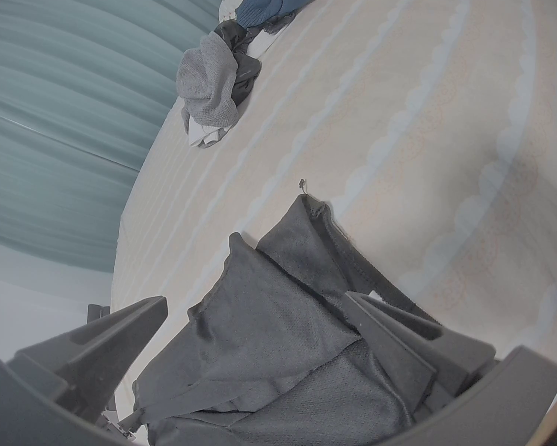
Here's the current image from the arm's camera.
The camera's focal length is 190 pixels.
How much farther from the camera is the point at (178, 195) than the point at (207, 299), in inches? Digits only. 6.6
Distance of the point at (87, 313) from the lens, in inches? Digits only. 55.6
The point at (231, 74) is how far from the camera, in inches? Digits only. 10.0
